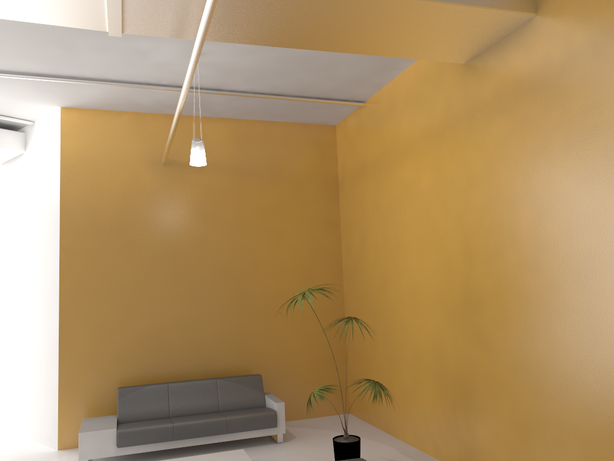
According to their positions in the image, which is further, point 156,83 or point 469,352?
point 156,83

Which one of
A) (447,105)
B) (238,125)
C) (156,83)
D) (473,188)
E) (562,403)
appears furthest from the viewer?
(238,125)

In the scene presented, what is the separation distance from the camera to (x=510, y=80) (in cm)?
470

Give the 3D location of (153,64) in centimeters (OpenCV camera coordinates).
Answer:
(-173, -187, 601)

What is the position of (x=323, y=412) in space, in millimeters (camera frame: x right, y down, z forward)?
(246, 2710, 7945)

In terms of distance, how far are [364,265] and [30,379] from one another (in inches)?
194

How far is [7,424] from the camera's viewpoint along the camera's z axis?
784cm

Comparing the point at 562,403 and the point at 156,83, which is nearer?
the point at 562,403

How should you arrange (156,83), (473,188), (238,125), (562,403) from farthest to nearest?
(238,125) → (156,83) → (473,188) → (562,403)

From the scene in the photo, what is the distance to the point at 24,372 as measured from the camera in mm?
7554

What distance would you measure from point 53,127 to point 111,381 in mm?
3549

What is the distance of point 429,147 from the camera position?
5.95 meters

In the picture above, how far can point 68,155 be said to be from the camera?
7.20 meters

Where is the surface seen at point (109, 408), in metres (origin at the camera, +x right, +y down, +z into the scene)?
(-2.60, 2.34, 7.01)

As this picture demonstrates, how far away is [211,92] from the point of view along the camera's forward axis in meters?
6.80

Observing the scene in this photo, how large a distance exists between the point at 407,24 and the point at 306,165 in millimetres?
4041

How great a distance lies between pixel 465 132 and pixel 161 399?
4907 mm

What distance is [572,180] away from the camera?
4058 mm

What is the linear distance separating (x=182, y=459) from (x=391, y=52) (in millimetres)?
4688

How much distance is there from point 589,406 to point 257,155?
5581mm

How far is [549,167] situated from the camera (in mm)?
4276

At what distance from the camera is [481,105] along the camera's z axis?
5.08 m

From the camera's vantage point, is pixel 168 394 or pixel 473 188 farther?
pixel 168 394
